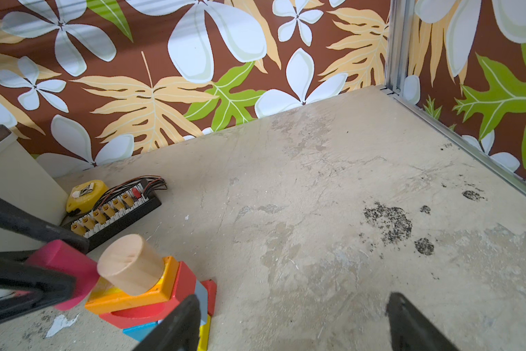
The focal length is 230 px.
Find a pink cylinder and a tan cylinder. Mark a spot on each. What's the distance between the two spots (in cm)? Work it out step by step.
Pink cylinder: pixel (56, 257), depth ≈ 13.8 cm
Tan cylinder: pixel (131, 266), depth ≈ 14.9 cm
Offset in the image plane ≈ 3.8 cm
Depth offset = 14.9 - 13.8 = 1.1 cm
Distance = √(offset in the image plane² + depth offset²) = √(3.8² + 1.1²) = 4.0 cm
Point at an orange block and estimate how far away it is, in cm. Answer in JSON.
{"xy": [106, 300], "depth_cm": 16.7}
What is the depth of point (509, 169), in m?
0.358
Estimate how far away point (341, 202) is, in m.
0.307
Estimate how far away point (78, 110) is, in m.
0.465
